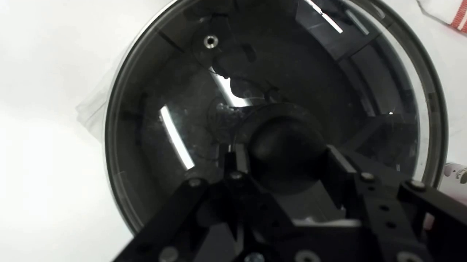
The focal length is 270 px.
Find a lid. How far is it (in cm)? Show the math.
Location: (308, 66)
Edge pixels: (105, 124), (435, 73)
Size in pixels = √((435 − 105)² + (124 − 73)²) = 334 px
True size ≈ 24.7 cm
Depth = focal length × true size ÷ size in pixels = 270 × 24.7 ÷ 334 = 20.0 cm
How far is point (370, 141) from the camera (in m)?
0.211
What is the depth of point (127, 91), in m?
0.204
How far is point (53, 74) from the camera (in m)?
0.311
